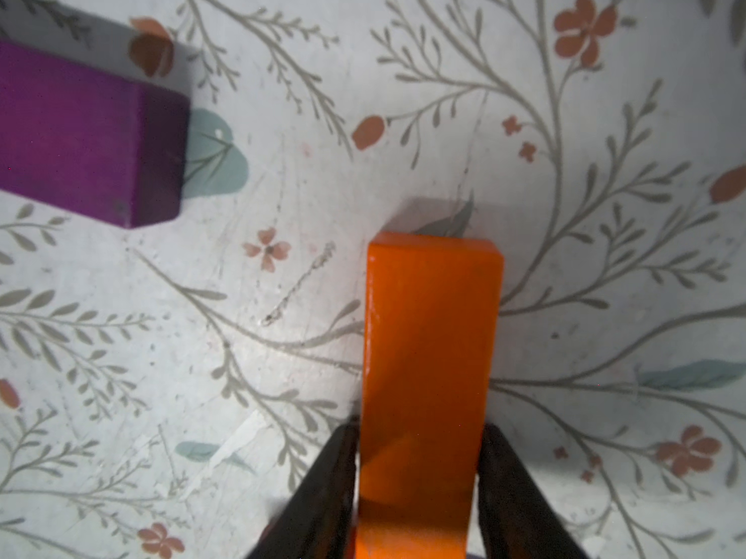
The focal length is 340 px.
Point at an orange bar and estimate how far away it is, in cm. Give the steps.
Pixel: (433, 278)
Edges: (362, 395), (485, 400)
Span in the image = √((485 − 362)² + (400 − 395)²) = 123 px
Physical span ≈ 2.9 cm
Depth = focal length × physical span / span in the image = 340 × 2.9 / 123 = 8.0 cm
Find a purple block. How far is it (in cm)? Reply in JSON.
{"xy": [70, 136], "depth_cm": 6.8}
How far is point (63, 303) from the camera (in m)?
0.09
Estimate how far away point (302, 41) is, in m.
0.08
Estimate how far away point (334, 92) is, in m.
0.08
